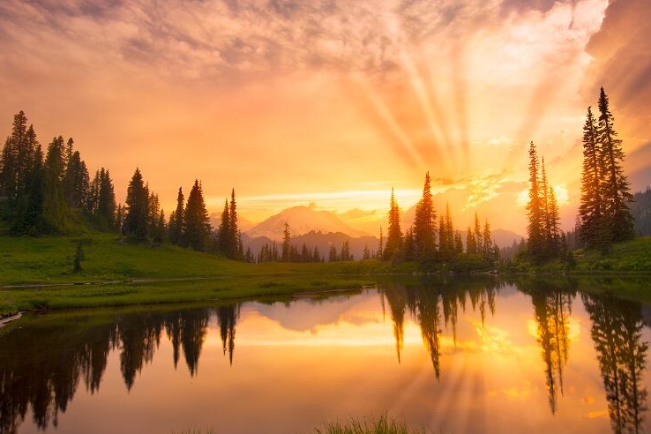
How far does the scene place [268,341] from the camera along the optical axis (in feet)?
76.1

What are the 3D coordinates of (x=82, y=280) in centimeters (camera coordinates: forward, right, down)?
(6268, -3415, 909)

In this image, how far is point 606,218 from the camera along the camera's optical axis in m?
64.6

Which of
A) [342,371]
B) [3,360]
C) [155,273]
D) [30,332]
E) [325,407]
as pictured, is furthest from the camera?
[155,273]

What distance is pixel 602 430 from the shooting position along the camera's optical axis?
29.2 ft

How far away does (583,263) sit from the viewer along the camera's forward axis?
210 feet

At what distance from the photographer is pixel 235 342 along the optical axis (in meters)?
23.2

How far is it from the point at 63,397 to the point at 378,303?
95.5ft

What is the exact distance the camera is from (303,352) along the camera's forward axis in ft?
66.8

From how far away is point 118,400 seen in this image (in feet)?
46.1

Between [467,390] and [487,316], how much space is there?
16633 mm

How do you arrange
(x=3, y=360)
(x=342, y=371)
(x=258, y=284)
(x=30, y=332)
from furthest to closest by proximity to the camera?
(x=258, y=284), (x=30, y=332), (x=3, y=360), (x=342, y=371)

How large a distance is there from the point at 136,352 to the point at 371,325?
535 inches

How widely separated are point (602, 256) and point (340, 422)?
220ft

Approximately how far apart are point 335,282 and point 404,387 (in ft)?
166

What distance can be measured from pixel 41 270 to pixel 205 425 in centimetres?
6650

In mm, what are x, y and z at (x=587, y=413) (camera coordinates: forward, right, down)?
(9959, 6634, 4975)

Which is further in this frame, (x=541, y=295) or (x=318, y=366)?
(x=541, y=295)

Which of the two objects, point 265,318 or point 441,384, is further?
point 265,318

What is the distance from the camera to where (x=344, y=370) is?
645 inches

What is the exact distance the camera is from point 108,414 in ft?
42.3

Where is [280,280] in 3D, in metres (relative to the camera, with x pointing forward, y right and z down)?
(68.25, -6.90, 10.47)

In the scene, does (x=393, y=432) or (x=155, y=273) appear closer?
(x=393, y=432)
